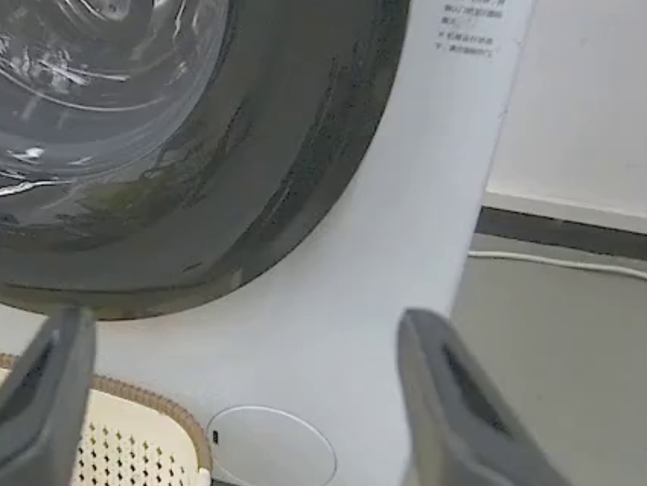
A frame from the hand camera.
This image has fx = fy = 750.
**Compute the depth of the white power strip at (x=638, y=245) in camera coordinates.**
I don't see the white power strip anywhere in the frame.

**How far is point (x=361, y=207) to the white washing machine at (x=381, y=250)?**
Around 0.033 m, point to point.

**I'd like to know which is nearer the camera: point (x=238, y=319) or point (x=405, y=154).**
I'd say point (x=405, y=154).

